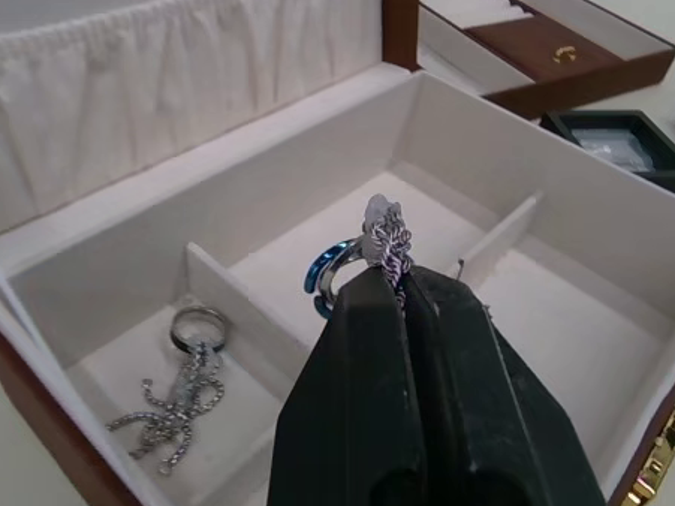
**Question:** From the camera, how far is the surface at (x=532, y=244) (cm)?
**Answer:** approximately 28.2 cm

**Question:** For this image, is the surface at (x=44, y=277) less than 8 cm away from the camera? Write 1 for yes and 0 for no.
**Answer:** 0

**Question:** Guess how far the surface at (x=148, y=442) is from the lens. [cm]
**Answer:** approximately 19.6 cm

